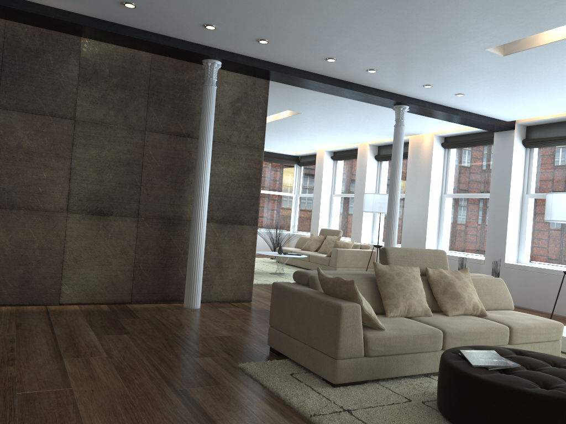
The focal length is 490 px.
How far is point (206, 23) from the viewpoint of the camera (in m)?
4.86

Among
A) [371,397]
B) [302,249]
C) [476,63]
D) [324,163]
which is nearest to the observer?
[371,397]

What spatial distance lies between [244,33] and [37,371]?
3.64 metres

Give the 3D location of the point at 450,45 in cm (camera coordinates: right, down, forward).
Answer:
(168, -168, 493)

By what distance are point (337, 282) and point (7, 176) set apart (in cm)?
363

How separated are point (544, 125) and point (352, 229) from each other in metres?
4.94

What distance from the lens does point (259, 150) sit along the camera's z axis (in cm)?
636

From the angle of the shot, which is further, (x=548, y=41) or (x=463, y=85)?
(x=463, y=85)

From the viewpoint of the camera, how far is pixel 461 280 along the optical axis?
4.54 m

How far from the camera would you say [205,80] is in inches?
226

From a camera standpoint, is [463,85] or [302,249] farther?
[302,249]

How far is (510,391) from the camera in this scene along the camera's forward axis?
100 inches

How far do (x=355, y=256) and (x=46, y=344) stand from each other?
23.0ft

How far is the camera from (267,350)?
415 cm

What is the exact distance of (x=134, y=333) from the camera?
4.36 meters

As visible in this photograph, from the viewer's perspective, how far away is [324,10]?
14.3ft

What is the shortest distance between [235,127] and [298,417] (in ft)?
13.5

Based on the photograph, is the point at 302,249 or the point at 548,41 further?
the point at 302,249

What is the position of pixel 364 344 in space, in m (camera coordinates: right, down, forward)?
(0.57, 0.93, 3.42)

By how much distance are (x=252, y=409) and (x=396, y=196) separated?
4820mm

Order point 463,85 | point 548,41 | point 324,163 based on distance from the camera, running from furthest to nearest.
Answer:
point 324,163
point 463,85
point 548,41

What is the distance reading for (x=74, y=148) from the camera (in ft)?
17.4

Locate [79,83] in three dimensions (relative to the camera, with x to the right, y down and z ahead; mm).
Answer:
(-2194, -1394, 5294)
